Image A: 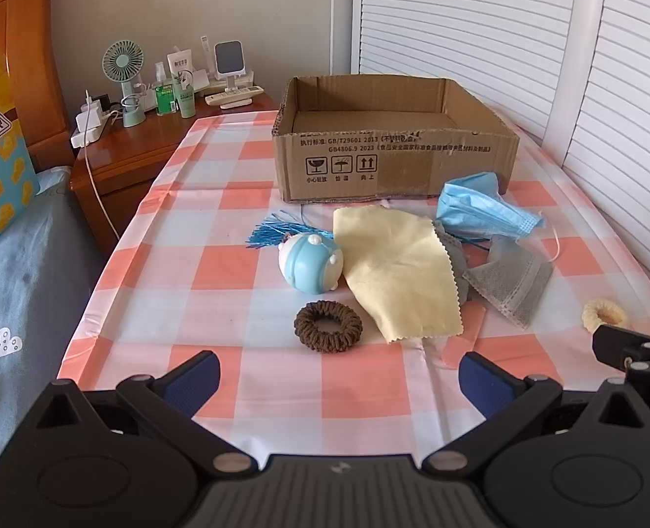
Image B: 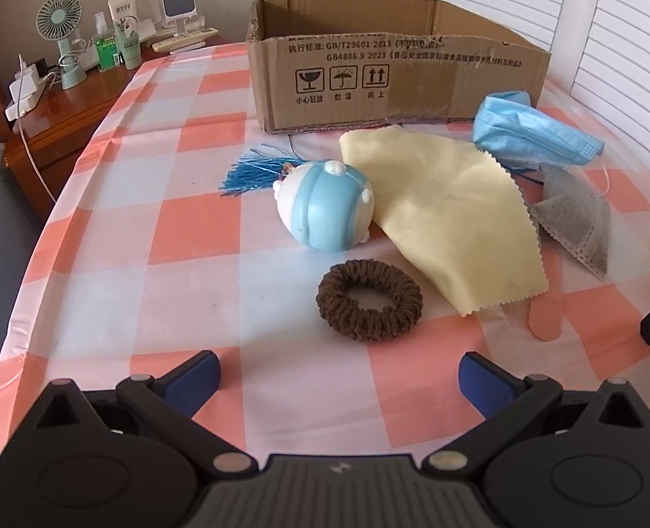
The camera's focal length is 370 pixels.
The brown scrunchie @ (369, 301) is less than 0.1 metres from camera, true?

Nope

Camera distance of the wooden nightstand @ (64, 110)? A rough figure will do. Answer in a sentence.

The camera sees the wooden nightstand @ (64, 110) at a depth of 0.47 metres.

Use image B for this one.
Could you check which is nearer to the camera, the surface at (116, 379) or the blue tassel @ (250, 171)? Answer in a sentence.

Of the surface at (116, 379) and the blue tassel @ (250, 171), nearest the camera position is the surface at (116, 379).

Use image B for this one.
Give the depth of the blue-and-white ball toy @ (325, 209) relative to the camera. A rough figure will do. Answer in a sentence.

Judging by eye, the blue-and-white ball toy @ (325, 209) is 0.16 metres from the camera.

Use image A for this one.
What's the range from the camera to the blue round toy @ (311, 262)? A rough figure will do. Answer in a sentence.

The distance between the lens and the blue round toy @ (311, 262) is 0.26 metres.

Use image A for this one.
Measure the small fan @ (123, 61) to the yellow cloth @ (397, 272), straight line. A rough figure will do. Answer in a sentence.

distance from the small fan @ (123, 61) to the yellow cloth @ (397, 272) is roughly 0.79 metres

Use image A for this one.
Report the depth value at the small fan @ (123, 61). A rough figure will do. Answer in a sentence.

The camera is separated from the small fan @ (123, 61) by 0.64 metres.

